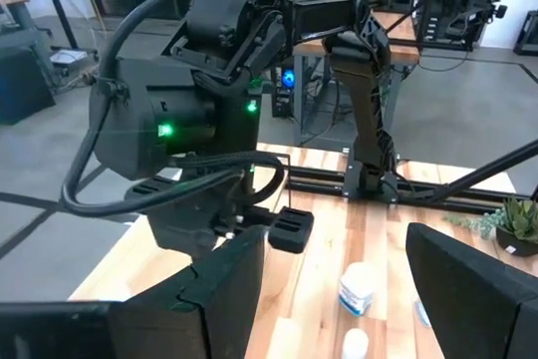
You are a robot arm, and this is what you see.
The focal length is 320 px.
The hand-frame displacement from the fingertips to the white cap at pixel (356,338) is 5.9cm to the right, 29.7cm down and 24.7cm forward.
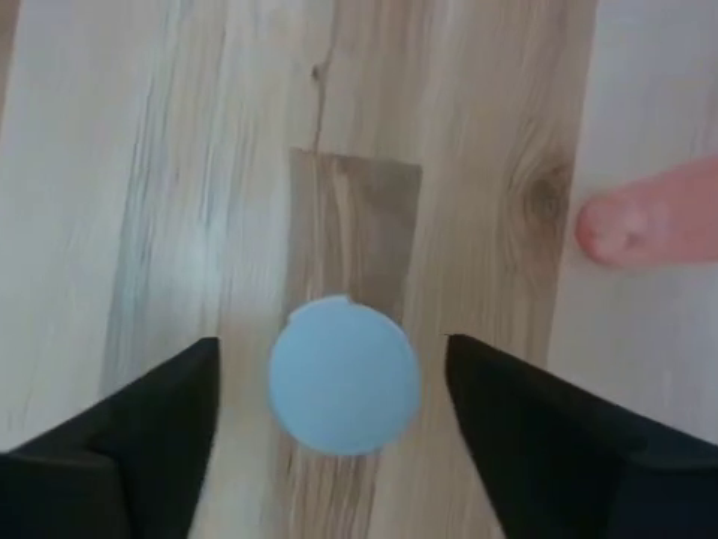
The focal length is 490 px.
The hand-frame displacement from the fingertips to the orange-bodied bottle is 7.5cm to the right, 3.1cm up and 0.6cm forward.
